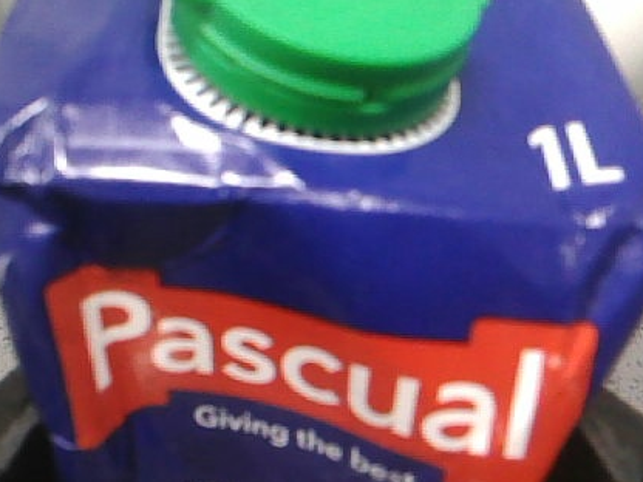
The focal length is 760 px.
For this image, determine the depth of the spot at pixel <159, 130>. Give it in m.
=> 0.060 m.
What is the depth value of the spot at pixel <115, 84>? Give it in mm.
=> 63 mm, roughly.
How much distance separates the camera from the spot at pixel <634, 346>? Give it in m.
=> It's roughly 0.335 m from the lens.
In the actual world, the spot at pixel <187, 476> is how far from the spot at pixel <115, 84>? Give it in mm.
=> About 41 mm apart.
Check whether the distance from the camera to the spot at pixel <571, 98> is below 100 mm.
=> yes
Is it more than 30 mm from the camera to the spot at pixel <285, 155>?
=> yes
